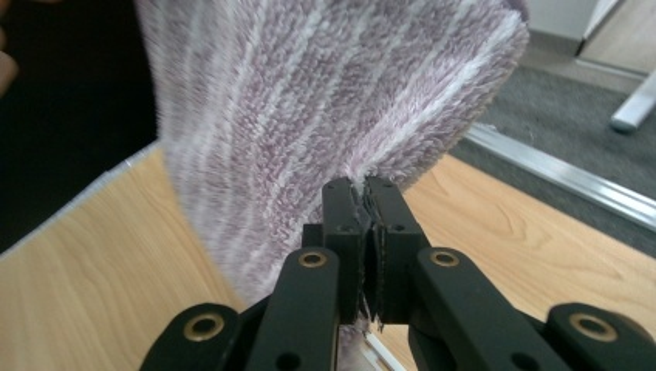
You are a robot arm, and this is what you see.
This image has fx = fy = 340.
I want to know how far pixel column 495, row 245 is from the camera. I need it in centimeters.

31.5 cm

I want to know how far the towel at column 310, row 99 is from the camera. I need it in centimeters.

12.6 cm

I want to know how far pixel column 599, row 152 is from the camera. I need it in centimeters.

104.9 cm

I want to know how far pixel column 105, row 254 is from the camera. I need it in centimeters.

40.6 cm

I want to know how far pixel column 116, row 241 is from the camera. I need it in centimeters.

41.5 cm

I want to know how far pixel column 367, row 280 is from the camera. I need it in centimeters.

8.7 cm

